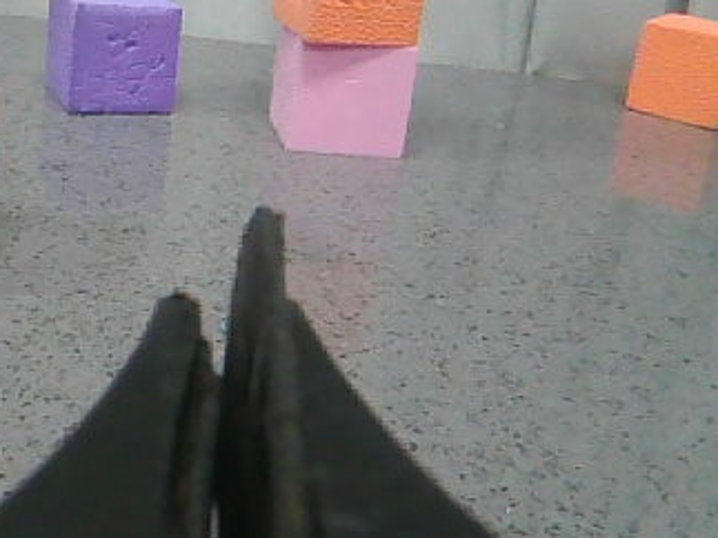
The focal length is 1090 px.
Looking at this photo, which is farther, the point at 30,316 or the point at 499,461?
the point at 30,316

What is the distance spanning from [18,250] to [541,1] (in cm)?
49.6

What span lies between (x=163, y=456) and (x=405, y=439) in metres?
0.253

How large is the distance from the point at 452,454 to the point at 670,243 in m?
0.230

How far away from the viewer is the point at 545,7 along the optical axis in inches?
30.85

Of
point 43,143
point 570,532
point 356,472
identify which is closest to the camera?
point 356,472

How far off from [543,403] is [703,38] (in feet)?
1.399

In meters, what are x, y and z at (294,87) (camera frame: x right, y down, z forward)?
(-0.032, -0.091, 0.547)

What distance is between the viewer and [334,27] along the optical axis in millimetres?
525

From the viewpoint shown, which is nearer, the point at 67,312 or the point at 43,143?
the point at 67,312

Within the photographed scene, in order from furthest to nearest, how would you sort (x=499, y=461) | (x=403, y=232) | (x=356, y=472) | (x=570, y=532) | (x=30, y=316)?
(x=403, y=232) > (x=30, y=316) > (x=499, y=461) > (x=570, y=532) > (x=356, y=472)

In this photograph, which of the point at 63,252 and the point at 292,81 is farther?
the point at 292,81

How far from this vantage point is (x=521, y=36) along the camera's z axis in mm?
797

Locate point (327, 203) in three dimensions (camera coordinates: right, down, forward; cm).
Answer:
(-1.4, -2.9, 49.6)

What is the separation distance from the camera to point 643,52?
2.395ft

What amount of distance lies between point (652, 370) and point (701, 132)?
36.2 cm

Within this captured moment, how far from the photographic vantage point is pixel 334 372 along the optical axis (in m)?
0.098

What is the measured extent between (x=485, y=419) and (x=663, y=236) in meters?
0.212

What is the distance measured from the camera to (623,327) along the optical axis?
423 mm

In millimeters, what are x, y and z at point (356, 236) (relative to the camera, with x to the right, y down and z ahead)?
(-1, -14, 465)

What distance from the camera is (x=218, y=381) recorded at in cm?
11.5

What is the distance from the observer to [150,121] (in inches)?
22.46

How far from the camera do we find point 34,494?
0.240ft
